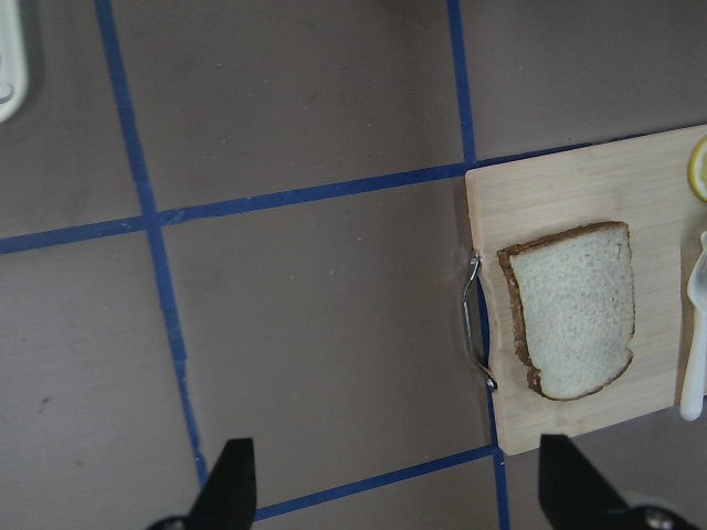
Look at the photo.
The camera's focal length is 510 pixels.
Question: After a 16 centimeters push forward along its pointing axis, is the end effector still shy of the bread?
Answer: Yes

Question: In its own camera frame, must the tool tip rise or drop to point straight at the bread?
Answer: Up

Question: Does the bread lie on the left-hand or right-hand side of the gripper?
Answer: Right

